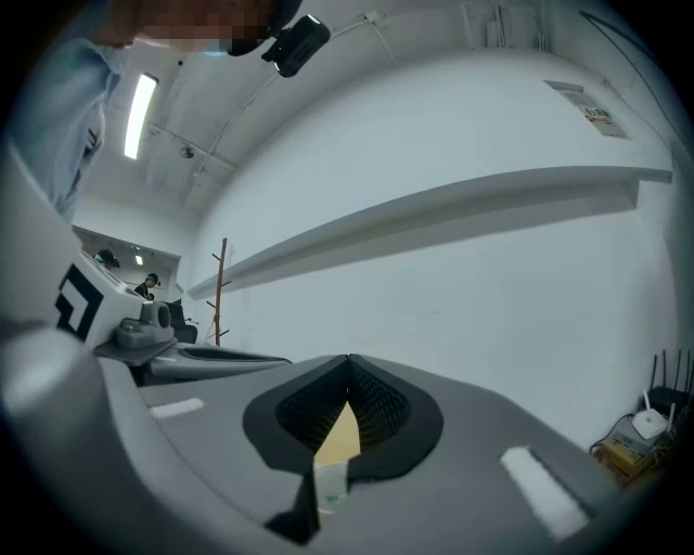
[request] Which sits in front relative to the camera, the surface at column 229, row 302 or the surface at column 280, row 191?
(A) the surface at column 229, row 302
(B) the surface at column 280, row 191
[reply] (B)
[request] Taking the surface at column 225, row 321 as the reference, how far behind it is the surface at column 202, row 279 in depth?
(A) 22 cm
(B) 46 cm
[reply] (A)
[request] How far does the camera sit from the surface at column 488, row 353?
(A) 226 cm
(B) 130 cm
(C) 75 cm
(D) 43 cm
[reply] (D)
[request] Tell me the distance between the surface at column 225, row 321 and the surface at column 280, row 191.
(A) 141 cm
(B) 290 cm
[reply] (A)
